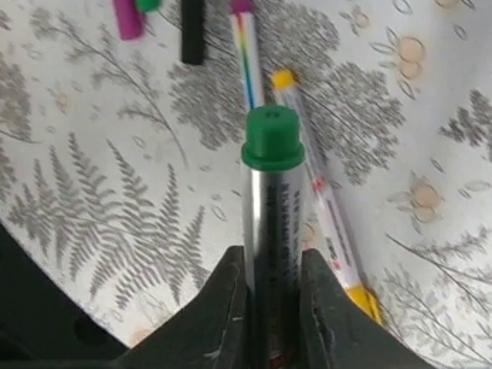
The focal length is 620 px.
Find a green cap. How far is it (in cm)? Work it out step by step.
Position in the image: (271, 152)
Endpoints: (272, 105), (272, 171)
Span in the image = 171 - 105 = 66 px
True span ~ 1.1 cm
Depth = focal length * true span / span in the image = 620 * 1.1 / 66 = 10.3 cm
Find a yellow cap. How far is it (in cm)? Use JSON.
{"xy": [284, 77], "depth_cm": 26.8}
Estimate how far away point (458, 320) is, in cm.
26.0
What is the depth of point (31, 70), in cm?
35.4
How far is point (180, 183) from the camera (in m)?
0.318
